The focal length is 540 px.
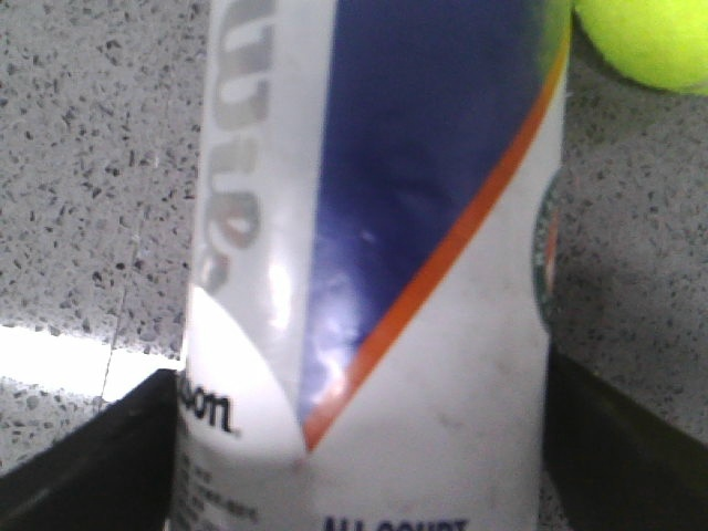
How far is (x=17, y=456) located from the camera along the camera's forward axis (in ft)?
0.48

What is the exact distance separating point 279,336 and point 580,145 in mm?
116

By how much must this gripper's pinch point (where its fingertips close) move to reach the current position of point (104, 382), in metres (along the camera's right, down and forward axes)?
(-0.069, 0.003, 0.032)

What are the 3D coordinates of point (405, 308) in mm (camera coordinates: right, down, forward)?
(8, 8, 80)

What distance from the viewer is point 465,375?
0.08m

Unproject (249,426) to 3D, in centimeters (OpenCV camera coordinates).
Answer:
(-1.5, 2.6, 8.3)

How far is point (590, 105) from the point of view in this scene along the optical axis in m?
0.16

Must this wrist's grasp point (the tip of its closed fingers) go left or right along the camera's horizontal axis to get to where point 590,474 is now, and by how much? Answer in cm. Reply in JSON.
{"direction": "right", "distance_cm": 3.9}

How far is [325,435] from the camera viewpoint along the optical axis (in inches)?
3.15

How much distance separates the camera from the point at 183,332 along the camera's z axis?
0.489 feet

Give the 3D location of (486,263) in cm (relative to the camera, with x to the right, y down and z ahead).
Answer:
(2.1, 0.2, 8.3)

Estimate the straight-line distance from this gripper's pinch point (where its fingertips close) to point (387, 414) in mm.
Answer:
38

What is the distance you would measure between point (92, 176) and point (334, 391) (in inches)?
4.15

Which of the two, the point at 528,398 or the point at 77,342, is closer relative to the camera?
the point at 528,398

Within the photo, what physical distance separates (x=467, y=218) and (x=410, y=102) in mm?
19

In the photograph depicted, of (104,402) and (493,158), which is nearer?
(493,158)

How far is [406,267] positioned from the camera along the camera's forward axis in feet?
0.26

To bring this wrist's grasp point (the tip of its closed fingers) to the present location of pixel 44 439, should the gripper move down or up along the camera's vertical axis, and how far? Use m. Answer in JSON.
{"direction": "down", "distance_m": 0.018}

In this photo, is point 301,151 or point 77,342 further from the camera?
point 77,342

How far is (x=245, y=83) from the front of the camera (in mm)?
85

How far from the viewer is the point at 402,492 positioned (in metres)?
0.08

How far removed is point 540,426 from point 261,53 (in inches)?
3.00

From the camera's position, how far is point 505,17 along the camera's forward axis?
82 millimetres

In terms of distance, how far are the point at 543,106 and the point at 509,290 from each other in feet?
0.10
